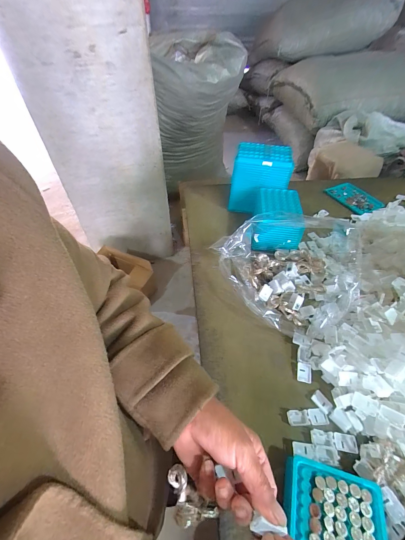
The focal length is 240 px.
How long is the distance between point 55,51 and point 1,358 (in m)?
0.932

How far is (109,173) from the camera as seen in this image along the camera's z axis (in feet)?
3.319

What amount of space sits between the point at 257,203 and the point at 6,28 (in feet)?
2.747

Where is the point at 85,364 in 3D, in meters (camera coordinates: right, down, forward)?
(-0.088, 0.071, 0.182)

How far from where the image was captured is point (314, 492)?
0.881ft

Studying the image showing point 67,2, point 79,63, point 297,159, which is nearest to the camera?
point 67,2

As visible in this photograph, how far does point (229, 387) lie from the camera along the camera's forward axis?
0.367m

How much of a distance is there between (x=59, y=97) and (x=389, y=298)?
1.069 m

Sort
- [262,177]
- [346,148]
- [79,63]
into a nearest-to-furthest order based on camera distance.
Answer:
[262,177] < [79,63] < [346,148]

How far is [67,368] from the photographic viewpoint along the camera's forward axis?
6.97 inches

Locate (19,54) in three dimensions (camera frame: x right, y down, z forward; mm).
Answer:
(-536, -629, 710)

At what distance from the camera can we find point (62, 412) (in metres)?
0.178

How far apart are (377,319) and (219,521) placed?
33.7cm

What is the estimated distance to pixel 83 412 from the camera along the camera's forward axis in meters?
0.181

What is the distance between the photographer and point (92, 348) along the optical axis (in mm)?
186

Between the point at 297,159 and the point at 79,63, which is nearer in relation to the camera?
the point at 79,63

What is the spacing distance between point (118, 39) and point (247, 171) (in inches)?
22.17

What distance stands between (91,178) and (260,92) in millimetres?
1928

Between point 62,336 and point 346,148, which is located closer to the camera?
point 62,336

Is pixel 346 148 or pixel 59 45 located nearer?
pixel 59 45

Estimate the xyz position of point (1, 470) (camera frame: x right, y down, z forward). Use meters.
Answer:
(-0.112, 0.112, 0.136)

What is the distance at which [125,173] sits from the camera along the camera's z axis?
1020 millimetres

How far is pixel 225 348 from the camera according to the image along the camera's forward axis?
0.403 metres
